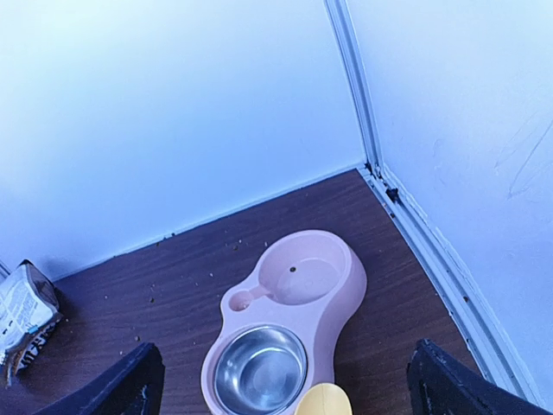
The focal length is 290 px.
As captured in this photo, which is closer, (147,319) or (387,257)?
(387,257)

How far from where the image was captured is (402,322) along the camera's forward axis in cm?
32.5

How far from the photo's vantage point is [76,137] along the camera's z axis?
519 mm

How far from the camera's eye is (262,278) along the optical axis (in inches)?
15.83

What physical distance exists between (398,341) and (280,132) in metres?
0.433

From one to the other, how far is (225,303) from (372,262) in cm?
21.9

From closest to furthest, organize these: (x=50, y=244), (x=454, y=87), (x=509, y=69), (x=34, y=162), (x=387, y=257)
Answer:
(x=509, y=69) → (x=454, y=87) → (x=387, y=257) → (x=34, y=162) → (x=50, y=244)

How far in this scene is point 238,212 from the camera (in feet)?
2.069

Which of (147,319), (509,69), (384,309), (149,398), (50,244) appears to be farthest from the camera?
(50,244)

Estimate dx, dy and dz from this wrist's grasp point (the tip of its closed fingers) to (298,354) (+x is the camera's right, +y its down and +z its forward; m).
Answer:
(0.018, 0.113, 0.209)

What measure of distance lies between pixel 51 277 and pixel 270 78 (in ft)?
2.864

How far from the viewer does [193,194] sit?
0.629 meters

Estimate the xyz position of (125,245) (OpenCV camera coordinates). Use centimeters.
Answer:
(-40.1, 10.4, 68.3)

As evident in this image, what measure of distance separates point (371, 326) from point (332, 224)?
207 millimetres

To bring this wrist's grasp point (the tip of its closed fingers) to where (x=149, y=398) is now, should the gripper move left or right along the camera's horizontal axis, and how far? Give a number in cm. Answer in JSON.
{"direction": "left", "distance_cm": 4.7}

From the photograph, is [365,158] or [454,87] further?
[365,158]

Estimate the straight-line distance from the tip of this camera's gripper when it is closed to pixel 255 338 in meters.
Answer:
0.267

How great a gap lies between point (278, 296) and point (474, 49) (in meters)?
0.385

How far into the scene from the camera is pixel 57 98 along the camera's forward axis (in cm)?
46.4

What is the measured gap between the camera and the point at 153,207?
63.4 centimetres

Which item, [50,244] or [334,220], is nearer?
[334,220]

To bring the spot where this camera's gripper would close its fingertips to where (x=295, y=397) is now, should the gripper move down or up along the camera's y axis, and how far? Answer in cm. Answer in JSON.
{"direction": "down", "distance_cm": 13.8}

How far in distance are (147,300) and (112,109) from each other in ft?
1.263

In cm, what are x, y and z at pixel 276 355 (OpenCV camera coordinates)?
(-0.5, 18.4, 32.7)

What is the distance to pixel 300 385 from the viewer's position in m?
0.260

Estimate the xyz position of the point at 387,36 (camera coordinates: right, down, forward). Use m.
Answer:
(0.151, -0.239, 0.349)

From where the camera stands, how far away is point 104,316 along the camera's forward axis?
507mm
